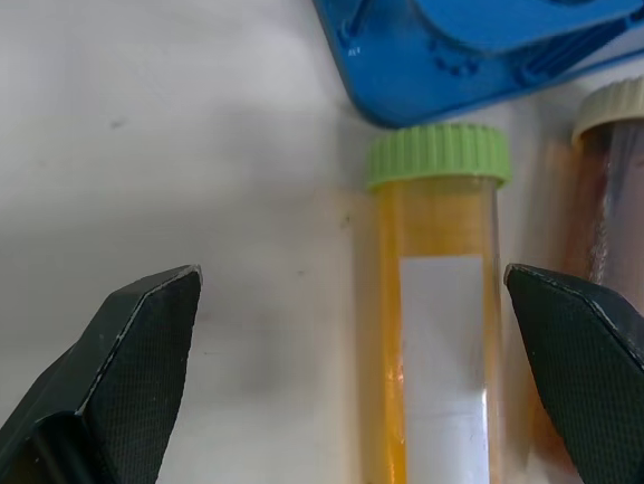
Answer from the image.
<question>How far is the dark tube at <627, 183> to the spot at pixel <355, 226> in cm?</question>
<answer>Roughly 7.6 cm.</answer>
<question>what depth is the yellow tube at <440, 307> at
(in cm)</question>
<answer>It's 10.8 cm away.</answer>
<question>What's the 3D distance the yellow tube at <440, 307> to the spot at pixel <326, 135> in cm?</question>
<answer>Approximately 6.3 cm.</answer>
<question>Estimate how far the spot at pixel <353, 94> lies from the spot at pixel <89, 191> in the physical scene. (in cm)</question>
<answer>Estimated: 8.1 cm.</answer>
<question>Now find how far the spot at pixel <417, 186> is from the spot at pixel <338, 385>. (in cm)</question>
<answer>5.9 cm</answer>
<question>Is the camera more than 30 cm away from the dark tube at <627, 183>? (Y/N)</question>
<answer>N</answer>
